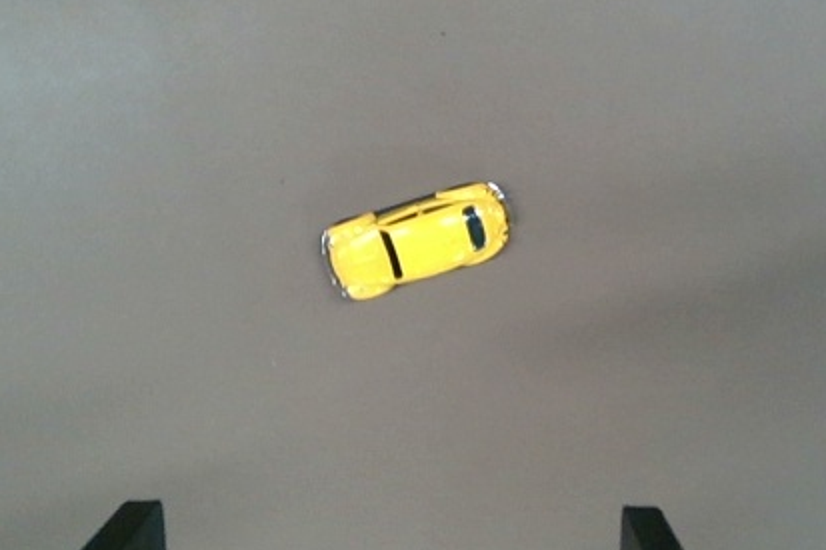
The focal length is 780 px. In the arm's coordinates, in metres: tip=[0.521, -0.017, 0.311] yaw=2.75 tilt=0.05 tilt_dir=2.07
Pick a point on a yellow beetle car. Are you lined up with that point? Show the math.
Yellow beetle car: pixel (439, 233)
Going straight down, the gripper lands at: (406, 271)
Gap right in the picture ≈ 0.019 m
Gap up in the picture ≈ 0.022 m
Picture right, in the arm's axes = (cos(yaw), sin(yaw)) = (cos(2.75), sin(2.75)) = (-0.924, 0.382)
Picture up, in the arm's axes = (-sin(yaw), cos(yaw)) = (-0.382, -0.924)
Move = gap right × picture right + gap up × picture up = 0.019 × (-0.924, 0.382) + 0.022 × (-0.382, -0.924) = (-0.026, -0.013) m
Goal = tip + move = (0.521, -0.017) + (-0.026, -0.013) = (0.495, -0.030) m
Length of the move = √((-0.026)² + (-0.013)²) = 0.029 m
Lined up (within 0.02 m)? 0.029 ≥ 0.02, so no
